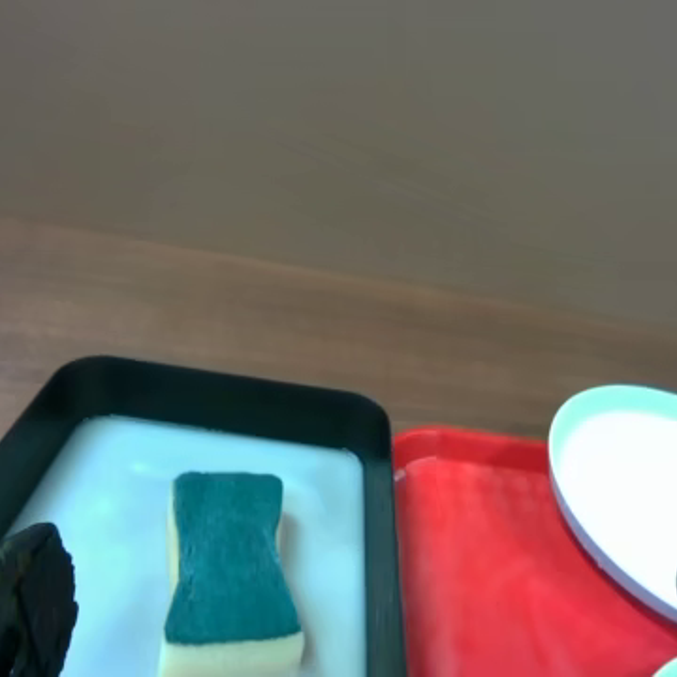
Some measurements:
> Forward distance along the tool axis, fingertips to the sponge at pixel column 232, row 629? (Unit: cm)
8.8 centimeters
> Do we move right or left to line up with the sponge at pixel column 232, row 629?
Left
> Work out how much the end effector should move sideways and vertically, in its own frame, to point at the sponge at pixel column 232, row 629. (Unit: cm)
Left: 5.4 centimeters, down: 12.8 centimeters
